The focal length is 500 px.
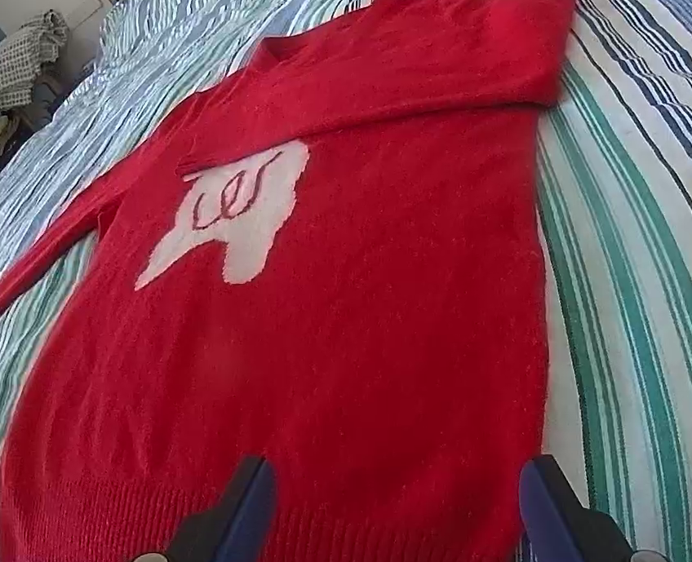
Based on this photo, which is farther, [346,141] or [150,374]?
[346,141]

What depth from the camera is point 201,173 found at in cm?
37.2

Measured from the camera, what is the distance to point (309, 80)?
0.369m

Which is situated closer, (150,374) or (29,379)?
(150,374)

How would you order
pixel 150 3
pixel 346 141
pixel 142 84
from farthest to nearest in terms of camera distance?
1. pixel 150 3
2. pixel 142 84
3. pixel 346 141

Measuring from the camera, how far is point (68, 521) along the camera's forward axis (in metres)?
0.193

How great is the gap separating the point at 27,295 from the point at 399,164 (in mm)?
395

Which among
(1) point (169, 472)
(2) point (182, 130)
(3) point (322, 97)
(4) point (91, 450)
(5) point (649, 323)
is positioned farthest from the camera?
(2) point (182, 130)

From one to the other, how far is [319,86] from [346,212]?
6.39 inches

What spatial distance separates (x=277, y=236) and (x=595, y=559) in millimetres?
213

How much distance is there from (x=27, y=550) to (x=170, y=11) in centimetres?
157.8

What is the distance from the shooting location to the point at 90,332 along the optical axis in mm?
287

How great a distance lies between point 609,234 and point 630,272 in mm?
21

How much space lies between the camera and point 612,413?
0.133 m

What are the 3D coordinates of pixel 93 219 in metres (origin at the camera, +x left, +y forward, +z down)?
(0.238, 0.428, -0.063)

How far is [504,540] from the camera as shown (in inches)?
4.81

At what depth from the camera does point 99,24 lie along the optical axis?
6.492 ft

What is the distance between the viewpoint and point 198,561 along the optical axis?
2.87 inches

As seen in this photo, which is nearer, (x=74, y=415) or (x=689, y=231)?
(x=689, y=231)

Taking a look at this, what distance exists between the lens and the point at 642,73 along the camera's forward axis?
0.745ft

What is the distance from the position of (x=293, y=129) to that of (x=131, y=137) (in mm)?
342

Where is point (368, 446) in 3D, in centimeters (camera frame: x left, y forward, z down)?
(-0.7, 15.7, 5.4)

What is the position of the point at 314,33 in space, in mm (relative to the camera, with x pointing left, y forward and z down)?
(35, 455, -246)
